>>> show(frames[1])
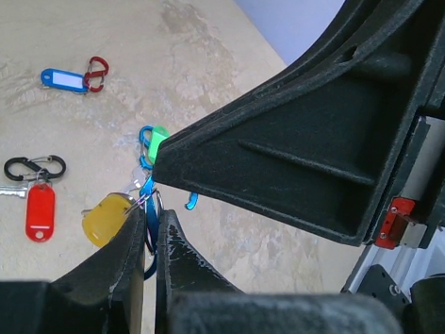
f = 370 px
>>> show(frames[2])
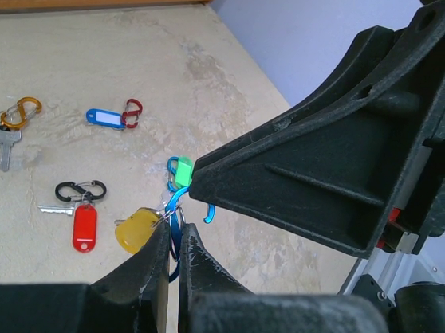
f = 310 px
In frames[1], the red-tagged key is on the left.
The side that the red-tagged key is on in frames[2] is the left.
